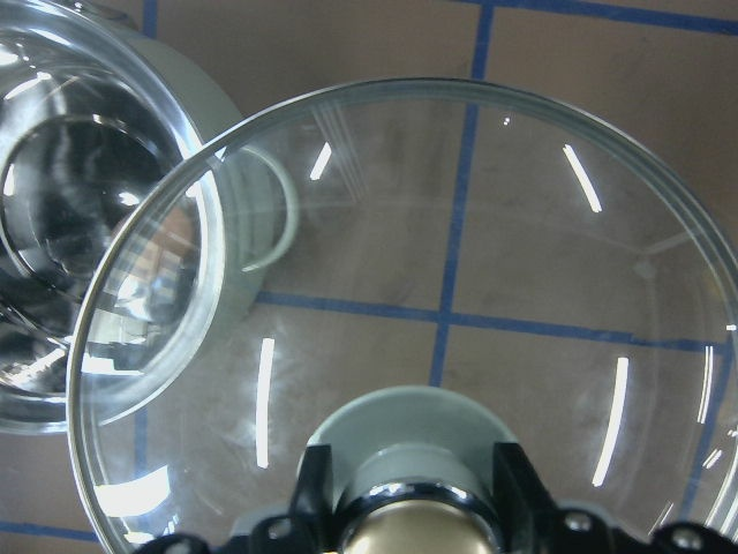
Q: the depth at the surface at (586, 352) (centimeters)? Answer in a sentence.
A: The camera sees the surface at (586, 352) at a depth of 40.8cm.
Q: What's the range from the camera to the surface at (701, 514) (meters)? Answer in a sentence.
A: The surface at (701, 514) appears at a camera distance of 0.221m.
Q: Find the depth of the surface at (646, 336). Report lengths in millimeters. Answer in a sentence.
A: The z-distance from the camera to the surface at (646, 336) is 402mm.
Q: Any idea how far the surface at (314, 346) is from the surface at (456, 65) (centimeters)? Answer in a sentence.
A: The straight-line distance between the surface at (314, 346) and the surface at (456, 65) is 23.2cm.
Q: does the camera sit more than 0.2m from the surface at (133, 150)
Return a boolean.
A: true
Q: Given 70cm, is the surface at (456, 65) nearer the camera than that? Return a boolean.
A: true
